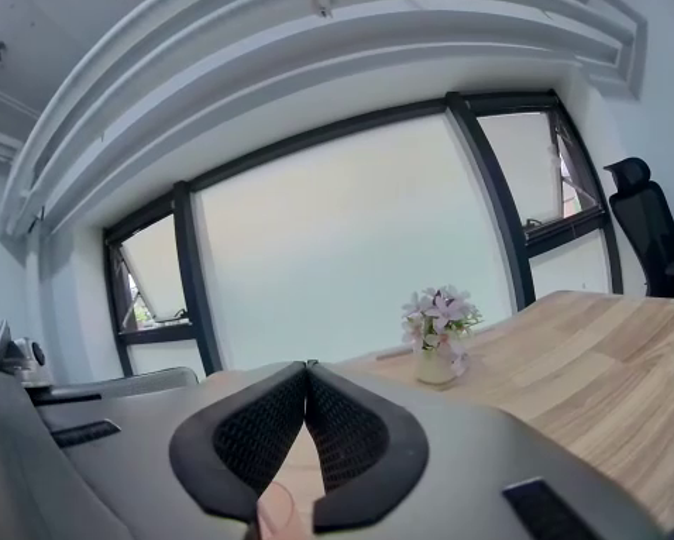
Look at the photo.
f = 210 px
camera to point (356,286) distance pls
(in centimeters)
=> about 100.3 cm
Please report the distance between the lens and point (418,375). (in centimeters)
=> about 44.8 cm
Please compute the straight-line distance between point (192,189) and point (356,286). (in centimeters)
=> about 110.4 cm
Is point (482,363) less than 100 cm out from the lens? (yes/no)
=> yes
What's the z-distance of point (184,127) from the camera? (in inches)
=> about 29.1 in
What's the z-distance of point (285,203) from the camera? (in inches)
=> about 40.6 in
